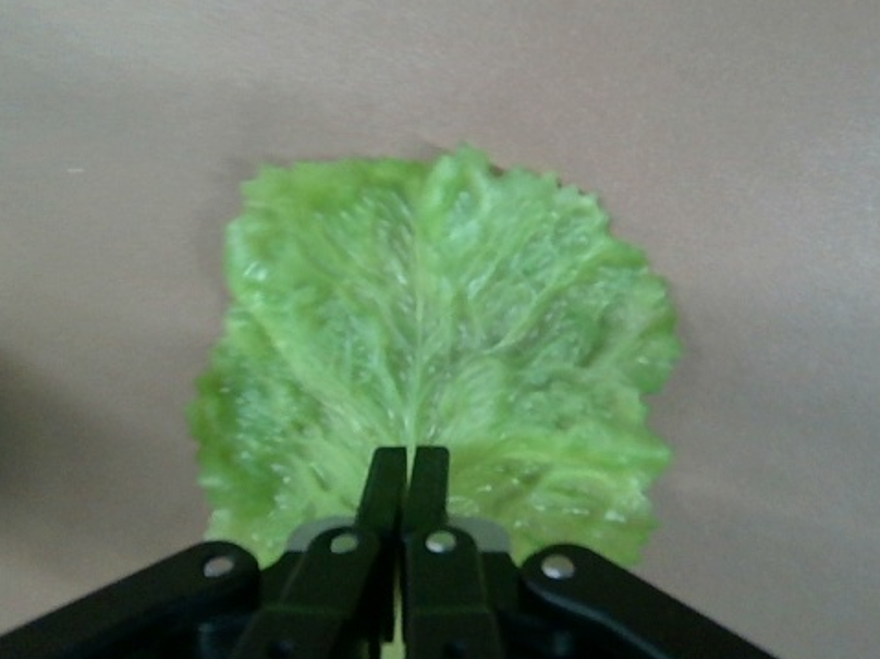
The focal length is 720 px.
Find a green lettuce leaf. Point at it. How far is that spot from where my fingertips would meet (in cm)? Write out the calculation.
Where the fingertips would meet: pixel (414, 492), depth ≈ 16.4 cm
Green lettuce leaf: pixel (453, 302), depth ≈ 16.3 cm
Ahead = object depth - fingertip depth = 16.3 - 16.4 = -0.1 cm
Right of the fingertips ≈ 0.9 cm
Down from the fingertips ≈ -4.4 cm
Total distance = √(ahead² + right² + down²) = √((-0.1)² + 0.9² + (-4.4)²) = 4.5 cm
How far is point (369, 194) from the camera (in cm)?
16.9
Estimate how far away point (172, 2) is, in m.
0.180
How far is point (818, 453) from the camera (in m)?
0.183
